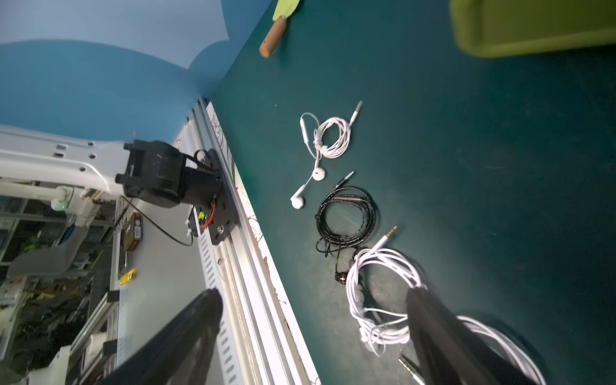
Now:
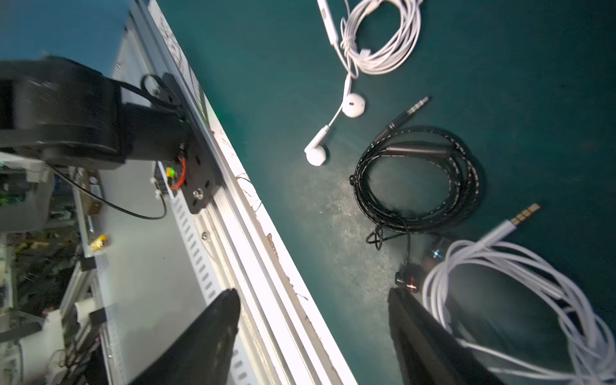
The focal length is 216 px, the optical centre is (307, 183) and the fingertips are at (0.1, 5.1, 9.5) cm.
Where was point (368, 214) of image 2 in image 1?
[324, 238]
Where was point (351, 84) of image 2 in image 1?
[318, 162]
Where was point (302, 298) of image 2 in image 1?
[283, 303]
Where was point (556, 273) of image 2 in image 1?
[408, 263]
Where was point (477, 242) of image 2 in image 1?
[371, 249]
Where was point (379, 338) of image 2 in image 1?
[328, 324]
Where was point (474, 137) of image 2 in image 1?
[375, 193]
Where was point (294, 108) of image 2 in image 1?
[287, 174]
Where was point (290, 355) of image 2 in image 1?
[271, 352]
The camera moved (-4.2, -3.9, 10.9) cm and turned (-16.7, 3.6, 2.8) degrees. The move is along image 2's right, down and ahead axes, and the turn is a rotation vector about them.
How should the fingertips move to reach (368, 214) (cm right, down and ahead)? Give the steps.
In image 1: (324, 238)
Lens distortion: small
With the camera's turn undone = (324, 238) rotated by (16.7, -3.6, -2.8) degrees = (311, 173)
Disparity in x = 311 - 368 = -57 px
Pixels from centre = 311 - 307 = 4 px
Depth = (focal length * move right - pixels from centre * move ahead) / disparity = (216 * (-4.2) - 4 * 10.9) / (-57) = (-907.2 - 43.6) / (-57) = -950.8 / (-57) = 16.7 cm
Right of the camera = (x - centre x) * depth / focal length = (368 - 307) * 16.7 / 216 = 4.7 cm
Down from the camera = (y - centre y) * depth / focal length = (214 - 183) * 16.7 / 216 = 2.4 cm
Offset = (right, down, depth) - fingertips = (4.7, 2.4, 16.7) - (0.1, 5.1, 9.5) = (4.6, -2.7, 7.2) cm
Between the fingers? no
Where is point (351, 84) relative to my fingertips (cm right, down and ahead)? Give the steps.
In image 1: (318, 162)
Lens distortion: small
With the camera's turn undone = (318, 162) rotated by (16.7, -3.6, -2.8) degrees = (302, 94)
Disparity in x = 302 - 351 = -49 px
Pixels from centre = 302 - 307 = -5 px
Depth = (focal length * move right - pixels from centre * move ahead) / disparity = (216 * (-4.2) - (-5) * 10.9) / (-49) = (-907.2 - (-54.5)) / (-49) = -852.7 / (-49) = 17.4 cm
Right of the camera ≈ 3.6 cm
Down from the camera ≈ -7.4 cm
Offset = (right, down, depth) - fingertips = (3.6, -7.4, 17.4) - (0.1, 5.1, 9.5) = (3.5, -12.5, 7.9) cm
Between the fingers? no
